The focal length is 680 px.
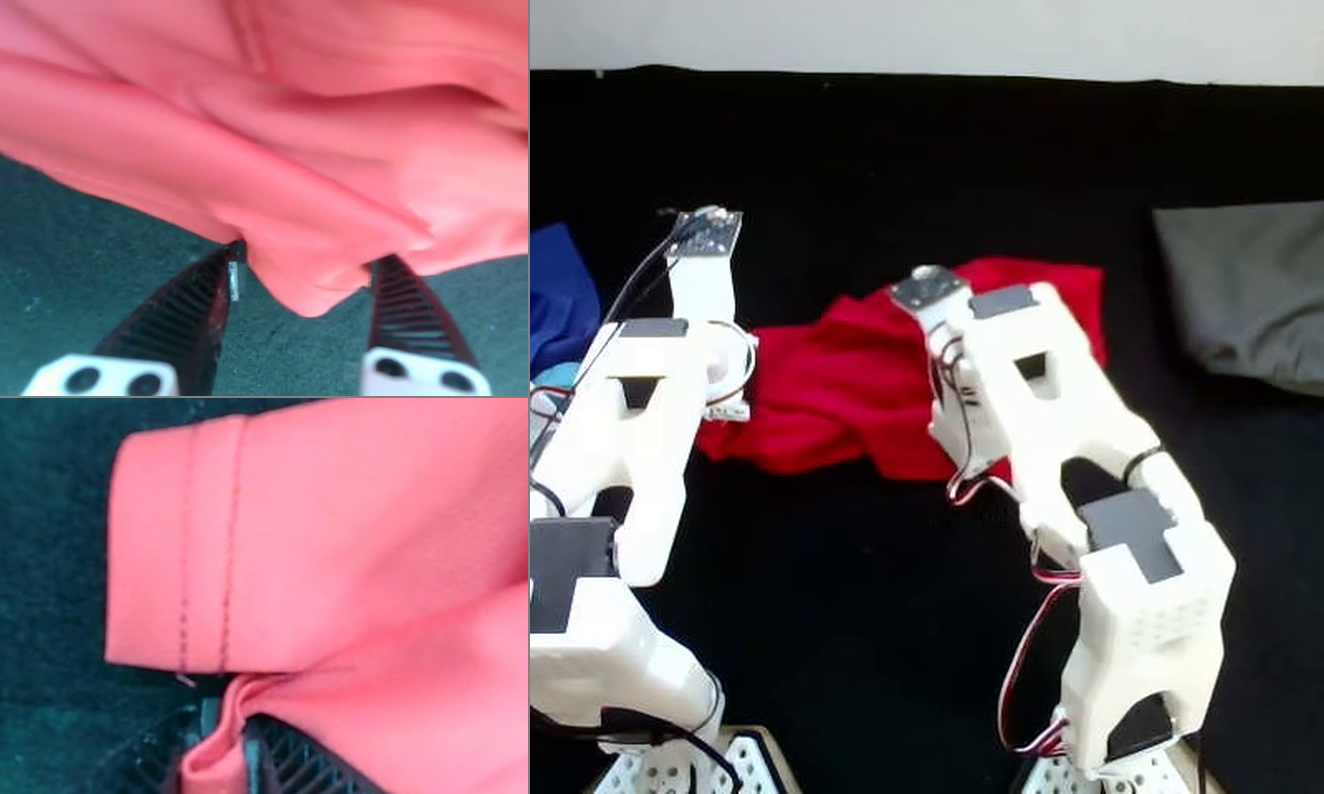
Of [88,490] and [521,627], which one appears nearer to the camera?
[521,627]

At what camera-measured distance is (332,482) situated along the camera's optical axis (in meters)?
0.136

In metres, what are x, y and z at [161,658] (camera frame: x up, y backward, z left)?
(-0.013, -0.145, 0.022)

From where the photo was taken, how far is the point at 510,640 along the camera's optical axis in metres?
0.125

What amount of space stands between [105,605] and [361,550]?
7.3cm

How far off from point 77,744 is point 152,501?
7.5 centimetres

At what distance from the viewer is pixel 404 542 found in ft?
0.445

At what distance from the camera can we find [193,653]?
0.142 meters

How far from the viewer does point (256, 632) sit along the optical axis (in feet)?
0.455

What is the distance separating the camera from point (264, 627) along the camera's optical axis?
0.138 metres

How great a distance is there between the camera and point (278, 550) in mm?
138

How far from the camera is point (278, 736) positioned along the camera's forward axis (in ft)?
0.416

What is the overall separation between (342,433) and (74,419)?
0.071m

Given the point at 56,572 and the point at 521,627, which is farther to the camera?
the point at 56,572

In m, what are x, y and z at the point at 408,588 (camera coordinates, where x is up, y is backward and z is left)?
(0.002, -0.136, -0.029)

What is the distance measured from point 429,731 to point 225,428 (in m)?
0.073

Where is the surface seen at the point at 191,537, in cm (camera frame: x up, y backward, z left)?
(1.2, -13.8, 1.5)

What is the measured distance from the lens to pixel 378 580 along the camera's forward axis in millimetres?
137

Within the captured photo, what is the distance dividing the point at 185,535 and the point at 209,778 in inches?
1.93
